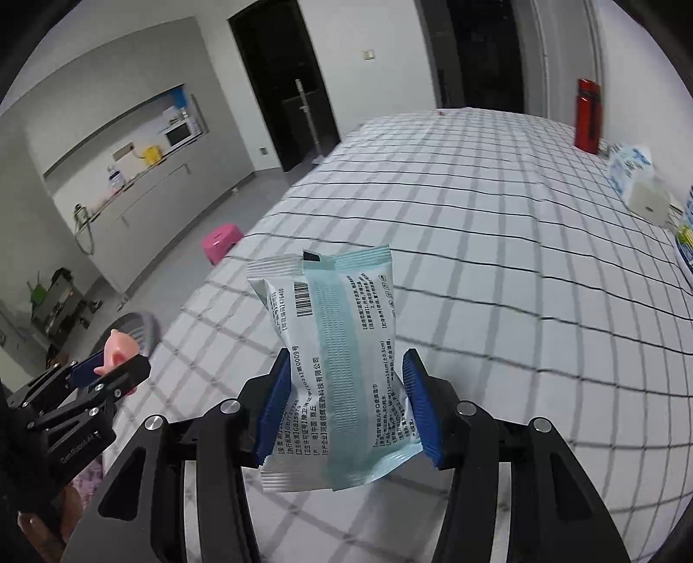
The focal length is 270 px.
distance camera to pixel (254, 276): 11.5 centimetres
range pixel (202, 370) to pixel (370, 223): 23.1 centimetres
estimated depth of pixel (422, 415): 8.3 centimetres
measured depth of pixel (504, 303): 18.2 centimetres
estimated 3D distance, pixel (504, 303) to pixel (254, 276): 17.8 centimetres
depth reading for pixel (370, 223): 29.1 centimetres
